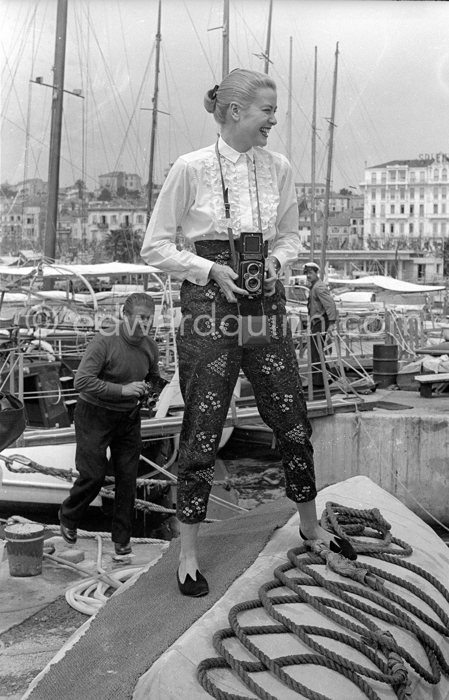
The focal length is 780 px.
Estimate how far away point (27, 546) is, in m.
4.39
